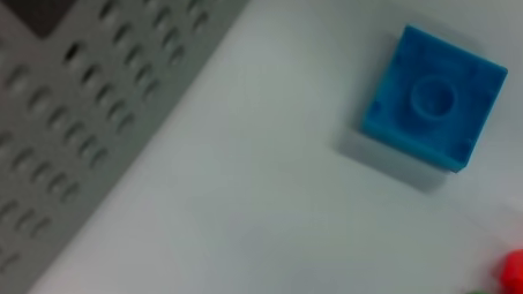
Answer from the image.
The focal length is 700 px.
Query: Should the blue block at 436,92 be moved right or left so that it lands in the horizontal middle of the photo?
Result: left
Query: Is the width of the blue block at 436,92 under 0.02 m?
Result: no
